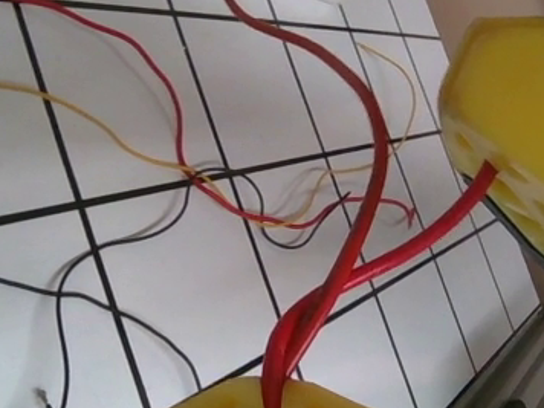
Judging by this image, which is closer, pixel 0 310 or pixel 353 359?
pixel 0 310

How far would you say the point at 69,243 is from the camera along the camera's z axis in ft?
0.843

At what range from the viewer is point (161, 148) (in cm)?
31.1

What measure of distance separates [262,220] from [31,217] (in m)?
0.130

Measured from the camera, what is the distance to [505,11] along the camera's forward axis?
0.667 meters

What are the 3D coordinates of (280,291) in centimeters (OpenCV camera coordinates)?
(0.5, 4.9, 34.6)

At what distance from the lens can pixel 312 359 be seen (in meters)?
0.349

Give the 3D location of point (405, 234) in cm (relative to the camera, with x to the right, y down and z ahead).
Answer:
(10.3, 2.4, 47.1)

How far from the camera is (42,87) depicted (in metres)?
0.269

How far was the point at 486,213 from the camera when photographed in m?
0.604

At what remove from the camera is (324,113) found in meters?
0.436

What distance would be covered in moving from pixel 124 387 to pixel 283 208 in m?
0.153

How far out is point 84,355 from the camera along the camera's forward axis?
0.247 meters

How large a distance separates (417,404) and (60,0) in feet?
1.097

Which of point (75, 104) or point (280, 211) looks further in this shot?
point (280, 211)

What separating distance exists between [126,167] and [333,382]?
175 millimetres
